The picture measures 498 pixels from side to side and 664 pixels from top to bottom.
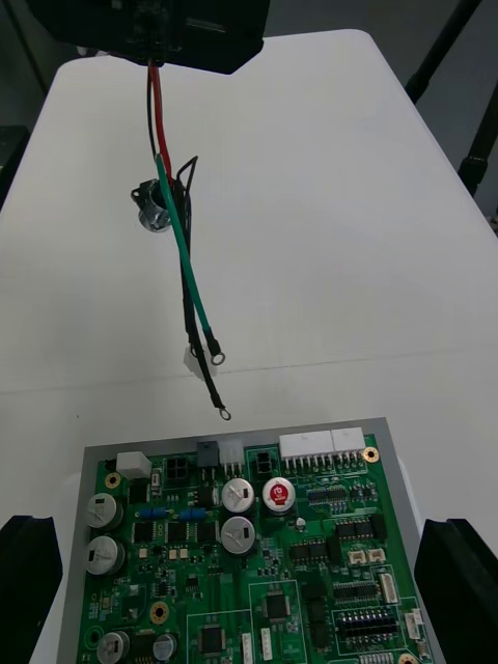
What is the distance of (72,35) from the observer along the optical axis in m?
0.204

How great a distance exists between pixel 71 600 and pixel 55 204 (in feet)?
1.939

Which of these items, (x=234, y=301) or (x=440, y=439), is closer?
(x=440, y=439)

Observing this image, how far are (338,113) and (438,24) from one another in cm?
298.2

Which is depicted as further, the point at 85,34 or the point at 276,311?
the point at 276,311

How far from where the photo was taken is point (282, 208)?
1.984 feet

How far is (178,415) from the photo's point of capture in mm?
422

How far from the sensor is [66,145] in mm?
751

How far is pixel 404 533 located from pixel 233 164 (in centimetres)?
60.9

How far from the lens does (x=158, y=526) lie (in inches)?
9.21

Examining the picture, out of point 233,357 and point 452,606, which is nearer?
point 452,606

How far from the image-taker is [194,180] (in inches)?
25.94

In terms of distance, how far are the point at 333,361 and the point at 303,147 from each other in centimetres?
42.4

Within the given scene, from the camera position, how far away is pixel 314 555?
0.219 meters

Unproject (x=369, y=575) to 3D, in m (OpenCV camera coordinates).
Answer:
(0.067, 0.128, 0.213)

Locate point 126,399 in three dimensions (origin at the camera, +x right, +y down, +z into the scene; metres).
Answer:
(-0.125, 0.072, 0.436)

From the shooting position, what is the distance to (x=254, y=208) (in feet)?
1.992
